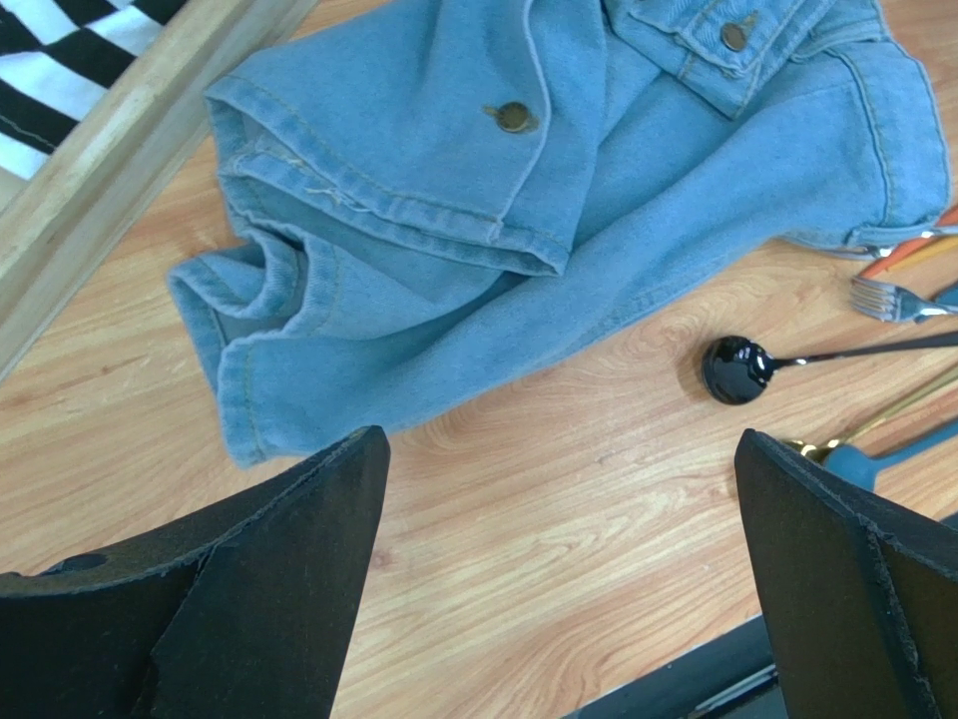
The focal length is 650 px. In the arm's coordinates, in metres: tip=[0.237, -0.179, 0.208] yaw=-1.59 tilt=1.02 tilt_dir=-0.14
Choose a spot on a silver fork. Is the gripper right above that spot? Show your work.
Silver fork: pixel (885, 303)
Where the gripper would land: (493, 449)
Error right in the picture ≈ 0.235 m
Error up in the picture ≈ 0.091 m
Picture right, in the arm's axes = (cos(yaw), sin(yaw)) = (cos(-1.59), sin(-1.59)) = (-0.019, -1.000)
Picture up, in the arm's axes = (-sin(yaw), cos(yaw)) = (1.000, -0.019)
Move = error right * picture right + error up * picture up = 0.235 * (-0.019, -1.000) + 0.091 * (1.000, -0.019) = (0.087, -0.237) m
Target = tip + move = (0.237, -0.179) + (0.087, -0.237) = (0.324, -0.416) m
Length of the move = sqrt(0.087^2 + (-0.237)^2) = 0.252 m
Lined up (within 0.02 m)? 0.252 >= 0.02, so no
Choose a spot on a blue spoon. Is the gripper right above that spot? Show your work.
Blue spoon: pixel (952, 426)
Where the gripper would land: (493, 449)
Error right in the picture ≈ 0.279 m
Error up in the picture ≈ 0.015 m
Picture right, in the arm's axes = (cos(yaw), sin(yaw)) = (cos(-1.59), sin(-1.59)) = (-0.019, -1.000)
Picture up, in the arm's axes = (-sin(yaw), cos(yaw)) = (1.000, -0.019)
Move = error right * picture right + error up * picture up = 0.279 * (-0.019, -1.000) + 0.015 * (1.000, -0.019) = (0.010, -0.279) m
Target = tip + move = (0.237, -0.179) + (0.010, -0.279) = (0.247, -0.458) m
Length of the move = sqrt(0.010^2 + (-0.279)^2) = 0.279 m
Lined up (within 0.02 m)? 0.279 >= 0.02, so no
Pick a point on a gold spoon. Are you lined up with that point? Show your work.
Gold spoon: pixel (922, 392)
Where the gripper would land: (493, 449)
Error right in the picture ≈ 0.260 m
Error up in the picture ≈ 0.036 m
Picture right, in the arm's axes = (cos(yaw), sin(yaw)) = (cos(-1.59), sin(-1.59)) = (-0.019, -1.000)
Picture up, in the arm's axes = (-sin(yaw), cos(yaw)) = (1.000, -0.019)
Move = error right * picture right + error up * picture up = 0.260 * (-0.019, -1.000) + 0.036 * (1.000, -0.019) = (0.031, -0.261) m
Target = tip + move = (0.237, -0.179) + (0.031, -0.261) = (0.268, -0.440) m
Length of the move = sqrt(0.031^2 + (-0.261)^2) = 0.263 m
Lined up (within 0.02 m)? 0.263 >= 0.02, so no
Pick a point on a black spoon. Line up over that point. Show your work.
Black spoon: pixel (738, 368)
Where the gripper would land: (493, 449)
Error right in the picture ≈ 0.128 m
Error up in the picture ≈ 0.043 m
Picture right, in the arm's axes = (cos(yaw), sin(yaw)) = (cos(-1.59), sin(-1.59)) = (-0.019, -1.000)
Picture up, in the arm's axes = (-sin(yaw), cos(yaw)) = (1.000, -0.019)
Move = error right * picture right + error up * picture up = 0.128 * (-0.019, -1.000) + 0.043 * (1.000, -0.019) = (0.041, -0.129) m
Target = tip + move = (0.237, -0.179) + (0.041, -0.129) = (0.278, -0.308) m
Length of the move = sqrt(0.041^2 + (-0.129)^2) = 0.135 m
Lined up to begin with (within 0.02 m)? 0.135 >= 0.02, so no
